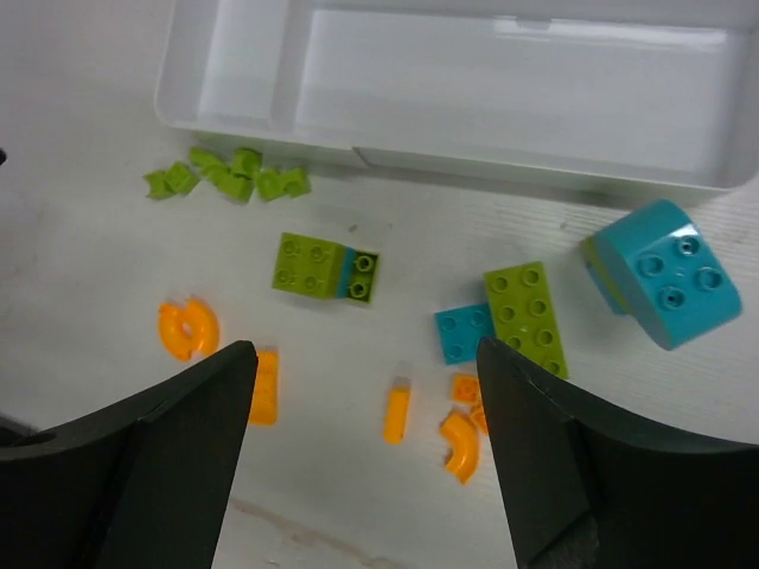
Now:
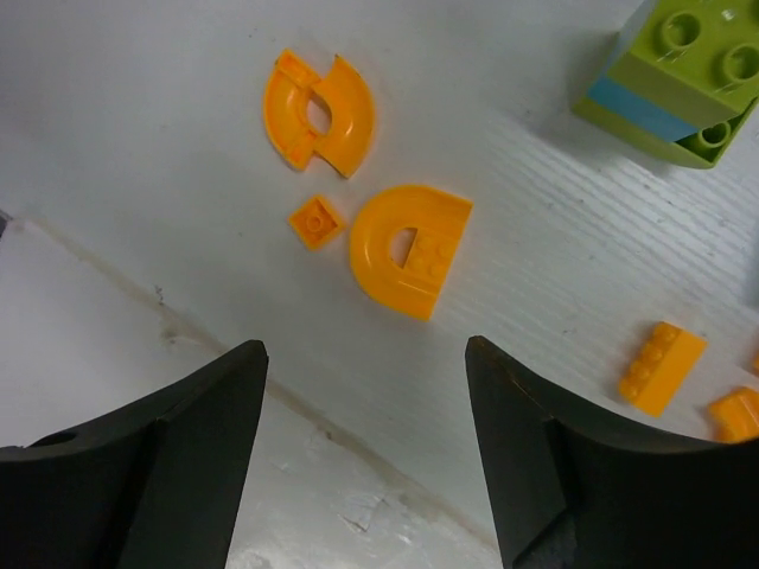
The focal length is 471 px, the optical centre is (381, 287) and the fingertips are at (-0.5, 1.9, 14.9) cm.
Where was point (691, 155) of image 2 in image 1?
[357, 301]
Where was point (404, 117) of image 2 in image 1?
[232, 316]
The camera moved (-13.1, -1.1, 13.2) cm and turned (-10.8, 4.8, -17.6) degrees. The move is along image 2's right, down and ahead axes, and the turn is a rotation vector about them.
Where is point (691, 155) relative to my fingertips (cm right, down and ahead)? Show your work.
In image 1: (357, 301)
Lens distortion: small
Without the rotation = (357, 301) rotated by (10.8, -4.8, 17.6) degrees = (328, 198)
Parallax in x = 328 − 691 = -363 px
Pixels from centre = 328 − 381 = -53 px
Depth = (focal length × move right − pixels from centre × move ahead) / parallax = (471 × (-13.1) − (-53) × 13.2) / (-363) = (-6170.1 − (-699.6)) / (-363) = -5470.5 / (-363) = 15.1 cm
Right of the camera ≈ 10.1 cm
Down from the camera ≈ -4.3 cm
Offset = (right, down, depth) − fingertips = (10.1, -4.3, 15.1) − (-0.5, 1.9, 14.9) = (10.6, -6.2, 0.2) cm
Would the fingertips close on that exact spot? no
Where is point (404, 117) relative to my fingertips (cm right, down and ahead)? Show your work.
In image 1: (232, 316)
Lens distortion: small
Without the rotation = (232, 316) rotated by (10.8, -4.8, 17.6) degrees = (197, 173)
Parallax in x = 197 − 404 = -207 px
Pixels from centre = 197 − 381 = -184 px
Depth = (focal length × move right − pixels from centre × move ahead) / parallax = (471 × (-13.1) − (-184) × 13.2) / (-207) = (-6170.1 − (-2428.8)) / (-207) = -3741.3 / (-207) = 18.1 cm
Right of the camera = (x − centre x) × depth / focal length = (404 − 381) × 18.1 / 471 = 0.9 cm
Down from the camera = (y − centre y) × depth / focal length = (117 − 287) × 18.1 / 471 = -6.5 cm
Offset = (right, down, depth) − fingertips = (0.9, -6.5, 18.1) − (-0.5, 1.9, 14.9) = (1.4, -8.4, 3.2) cm
Would the fingertips close on that exact spot? no
